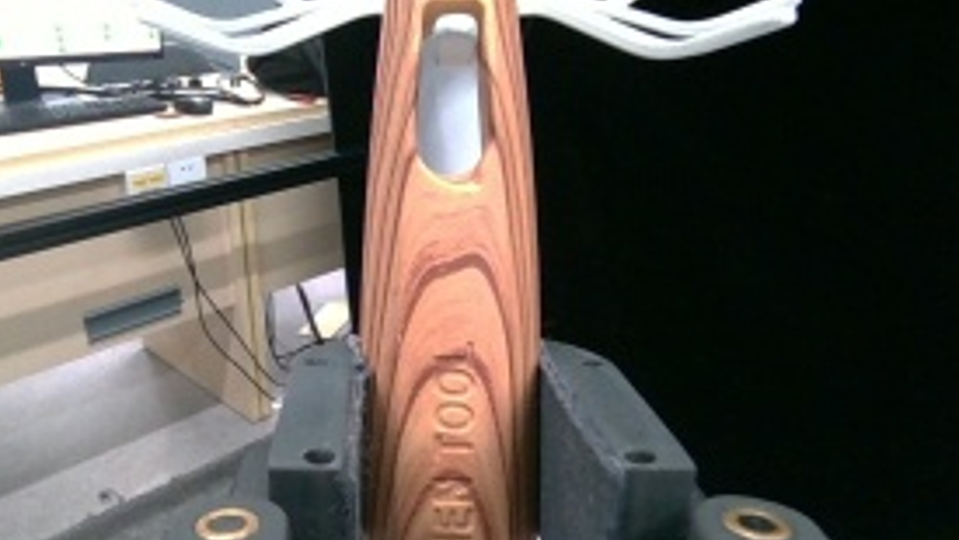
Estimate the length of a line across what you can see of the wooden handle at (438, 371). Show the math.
Actual span ≈ 2.1 cm
Edges: (374, 371), (535, 371)
Apparent span = 535 - 374 = 161 px
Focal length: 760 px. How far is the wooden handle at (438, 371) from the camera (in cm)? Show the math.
Depth = focal length × actual span / apparent span = 760 × 2.1 / 161 = 9.9 cm
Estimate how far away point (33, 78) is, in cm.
155.5
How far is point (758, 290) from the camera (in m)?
1.038
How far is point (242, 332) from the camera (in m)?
1.662
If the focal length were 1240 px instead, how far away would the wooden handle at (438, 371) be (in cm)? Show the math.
Depth = focal length × actual span / apparent span = 1240 × 2.1 / 161 = 16.2 cm
